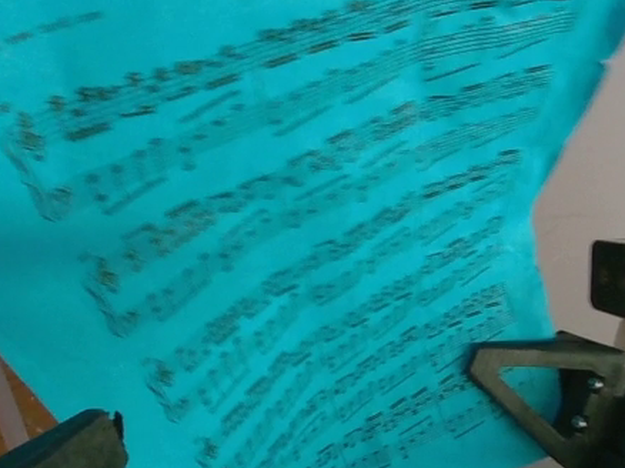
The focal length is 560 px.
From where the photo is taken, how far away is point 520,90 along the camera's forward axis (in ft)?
0.62

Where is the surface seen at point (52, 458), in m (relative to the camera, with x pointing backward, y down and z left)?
(-0.078, 0.030, 0.035)

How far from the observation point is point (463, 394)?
273 mm

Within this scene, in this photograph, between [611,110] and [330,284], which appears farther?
[611,110]

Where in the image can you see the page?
[268, 224]

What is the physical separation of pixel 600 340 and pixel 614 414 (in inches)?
18.55

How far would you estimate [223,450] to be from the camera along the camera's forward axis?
0.655 feet

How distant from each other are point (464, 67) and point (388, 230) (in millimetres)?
66

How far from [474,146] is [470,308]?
93 mm

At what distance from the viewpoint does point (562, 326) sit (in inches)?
27.56

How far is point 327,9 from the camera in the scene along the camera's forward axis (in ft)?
0.52

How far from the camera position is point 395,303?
23.6cm

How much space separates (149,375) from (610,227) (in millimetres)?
644

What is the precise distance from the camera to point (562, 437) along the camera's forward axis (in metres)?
0.27

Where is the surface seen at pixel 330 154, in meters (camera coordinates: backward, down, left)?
(-0.177, -0.025, -0.006)

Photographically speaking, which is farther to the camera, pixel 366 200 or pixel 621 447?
pixel 621 447

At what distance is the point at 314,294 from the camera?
20.6 centimetres

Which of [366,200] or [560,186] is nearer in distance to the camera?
[366,200]
